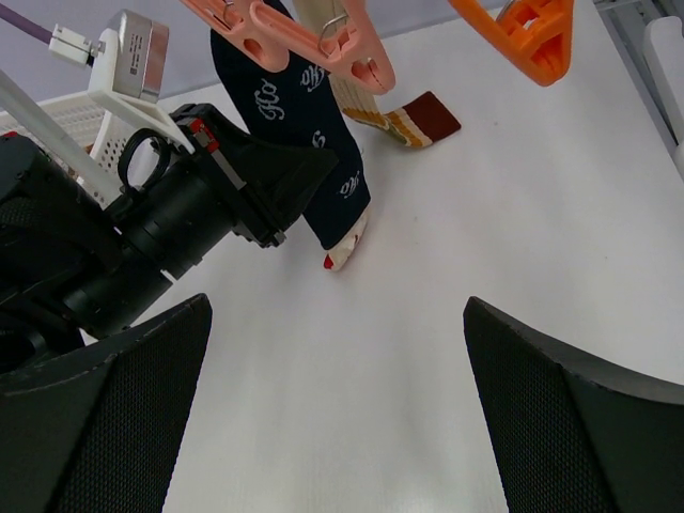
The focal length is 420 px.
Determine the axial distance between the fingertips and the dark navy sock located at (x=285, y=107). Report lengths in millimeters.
Approximately 180 millimeters.
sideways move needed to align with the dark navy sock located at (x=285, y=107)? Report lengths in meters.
Close to 0.038 meters left.
